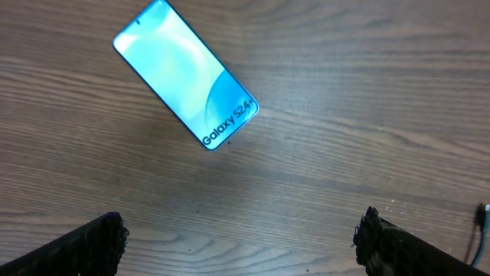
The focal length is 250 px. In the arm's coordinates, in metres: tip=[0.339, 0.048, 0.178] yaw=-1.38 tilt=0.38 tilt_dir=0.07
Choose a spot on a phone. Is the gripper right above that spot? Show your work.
Phone: at (158, 44)
Going straight down, the gripper lands at: (236, 155)
Error right in the image ≈ -0.082 m
Error up in the image ≈ 0.118 m
Image right, in the arm's axes = (cos(yaw), sin(yaw)) = (cos(-1.38), sin(-1.38)) = (0.190, -0.982)
Image up, in the arm's axes = (-sin(yaw), cos(yaw)) = (0.982, 0.190)
Move = error right × image right + error up × image up = -0.082 × (0.190, -0.982) + 0.118 × (0.982, 0.190) = (0.100, 0.103) m
Goal = tip + move = (0.339, 0.048) + (0.100, 0.103) = (0.439, 0.151) m
Length of the move = √(0.100² + 0.103²) = 0.144 m
Lined up (within 0.02 m)? 0.144 ≥ 0.02, so no
